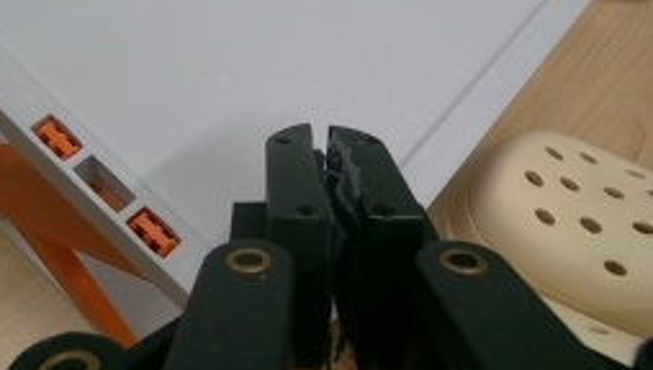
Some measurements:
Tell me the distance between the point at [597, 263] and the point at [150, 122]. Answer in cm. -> 21.9 cm or so.
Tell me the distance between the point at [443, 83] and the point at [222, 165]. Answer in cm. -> 5.8 cm or so.
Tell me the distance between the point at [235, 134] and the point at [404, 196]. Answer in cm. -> 4.4 cm or so.
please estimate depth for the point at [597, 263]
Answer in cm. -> Close to 25.9 cm.
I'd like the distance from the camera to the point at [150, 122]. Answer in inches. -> Roughly 4.3 in from the viewpoint.
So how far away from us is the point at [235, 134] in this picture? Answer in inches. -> About 4.5 in.
